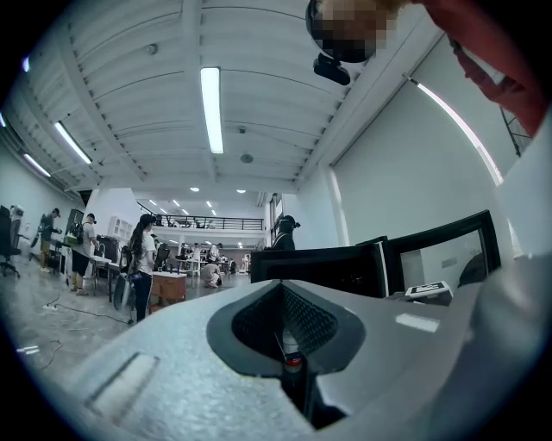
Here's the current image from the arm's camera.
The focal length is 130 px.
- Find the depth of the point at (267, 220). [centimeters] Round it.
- The depth is 410 centimeters.
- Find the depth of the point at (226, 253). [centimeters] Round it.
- The depth is 408 centimeters.
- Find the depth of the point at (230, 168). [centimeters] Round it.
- The depth is 257 centimeters.
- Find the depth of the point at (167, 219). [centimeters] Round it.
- The depth is 383 centimeters.
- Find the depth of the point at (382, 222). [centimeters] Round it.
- The depth is 123 centimeters.
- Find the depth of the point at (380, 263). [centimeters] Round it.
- The depth is 30 centimeters.
